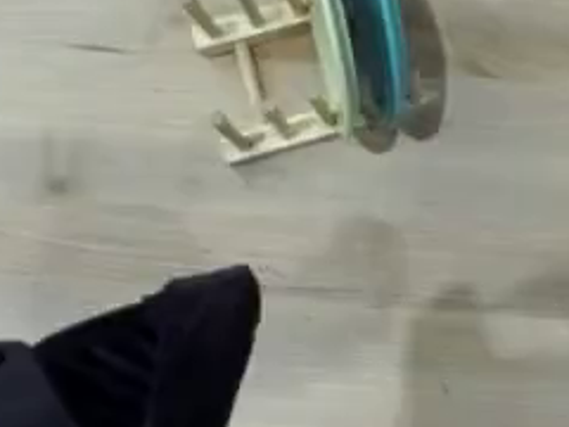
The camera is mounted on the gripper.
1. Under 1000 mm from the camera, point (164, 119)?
Yes.
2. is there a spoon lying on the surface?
no, there's no spoon in view.
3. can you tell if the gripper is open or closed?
no, only a dark shape at the bottom left is in view, so it's not clear whether the gripper is open or closed.
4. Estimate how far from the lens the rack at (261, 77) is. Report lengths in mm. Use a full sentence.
Looking through the camera, the rack at (261, 77) is about 521 mm away.
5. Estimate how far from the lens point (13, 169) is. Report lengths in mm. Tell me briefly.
The camera's distance to point (13, 169) comes out to 543 mm.
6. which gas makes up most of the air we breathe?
nitrogen
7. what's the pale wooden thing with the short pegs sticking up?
it's a wooden dish rack.
